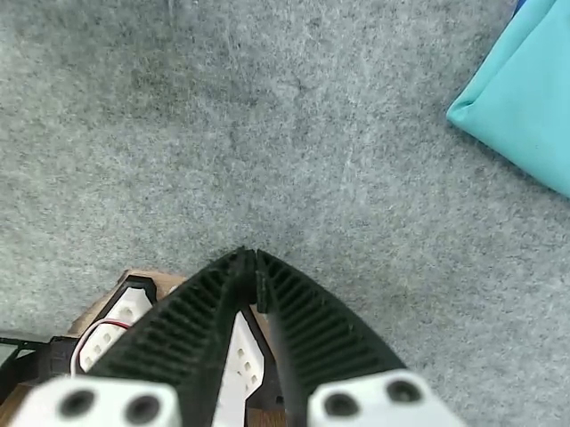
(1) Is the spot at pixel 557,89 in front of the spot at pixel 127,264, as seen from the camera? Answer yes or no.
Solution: yes
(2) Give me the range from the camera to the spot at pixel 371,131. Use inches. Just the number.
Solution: 8.2
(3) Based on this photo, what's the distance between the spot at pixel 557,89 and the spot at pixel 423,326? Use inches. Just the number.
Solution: 5.9
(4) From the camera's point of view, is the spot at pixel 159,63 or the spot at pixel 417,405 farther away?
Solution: spot at pixel 159,63
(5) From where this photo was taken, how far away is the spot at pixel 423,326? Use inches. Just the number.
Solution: 10.0
